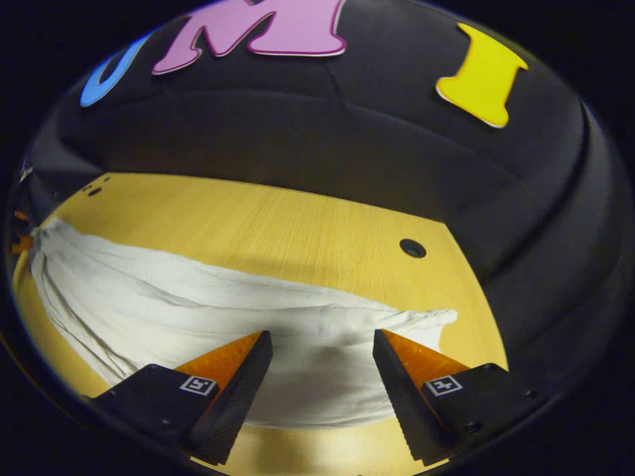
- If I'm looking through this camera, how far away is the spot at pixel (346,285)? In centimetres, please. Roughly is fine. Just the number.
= 28
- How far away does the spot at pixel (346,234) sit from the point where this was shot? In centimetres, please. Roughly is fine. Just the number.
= 39
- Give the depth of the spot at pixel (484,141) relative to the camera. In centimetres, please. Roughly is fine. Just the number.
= 29
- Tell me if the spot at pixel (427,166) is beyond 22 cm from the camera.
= Yep
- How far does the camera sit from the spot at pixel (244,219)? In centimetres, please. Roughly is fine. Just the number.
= 36
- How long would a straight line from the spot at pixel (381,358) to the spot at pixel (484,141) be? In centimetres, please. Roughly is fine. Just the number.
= 48
